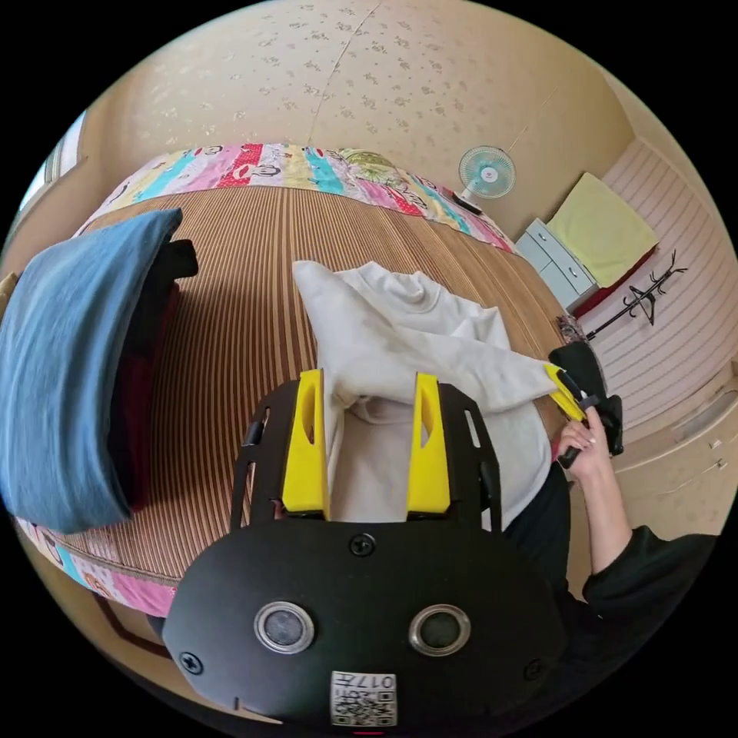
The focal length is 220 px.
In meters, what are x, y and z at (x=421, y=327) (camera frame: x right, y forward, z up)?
(0.101, 0.426, 0.101)

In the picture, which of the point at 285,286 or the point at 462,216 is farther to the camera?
the point at 462,216

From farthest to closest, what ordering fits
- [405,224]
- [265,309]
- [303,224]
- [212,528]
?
[405,224] > [303,224] > [265,309] > [212,528]

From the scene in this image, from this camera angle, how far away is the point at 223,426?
0.802ft

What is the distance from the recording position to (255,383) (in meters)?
0.284

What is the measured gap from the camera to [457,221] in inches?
39.38

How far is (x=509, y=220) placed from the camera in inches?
70.07

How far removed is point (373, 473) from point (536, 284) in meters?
1.411

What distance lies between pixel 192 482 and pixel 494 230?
1.986m

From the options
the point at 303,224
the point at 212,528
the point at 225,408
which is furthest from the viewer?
the point at 303,224

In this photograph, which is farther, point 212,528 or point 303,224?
point 303,224

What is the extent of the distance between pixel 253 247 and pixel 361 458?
48.5 cm

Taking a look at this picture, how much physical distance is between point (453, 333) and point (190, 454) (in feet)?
1.714

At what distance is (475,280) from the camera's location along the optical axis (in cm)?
70.6

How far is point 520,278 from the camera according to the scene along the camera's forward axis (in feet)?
3.058

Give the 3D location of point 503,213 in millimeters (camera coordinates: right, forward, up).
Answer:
(1446, 1695, 1794)

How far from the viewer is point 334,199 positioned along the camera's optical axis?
0.628m

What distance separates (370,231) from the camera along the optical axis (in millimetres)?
600

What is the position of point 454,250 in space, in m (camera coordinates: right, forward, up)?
(0.340, 0.764, 0.518)

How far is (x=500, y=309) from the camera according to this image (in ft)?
2.209

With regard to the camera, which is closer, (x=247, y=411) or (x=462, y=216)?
(x=247, y=411)

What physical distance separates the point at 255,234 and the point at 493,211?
8.057ft

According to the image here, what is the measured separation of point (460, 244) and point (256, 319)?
92.2 centimetres
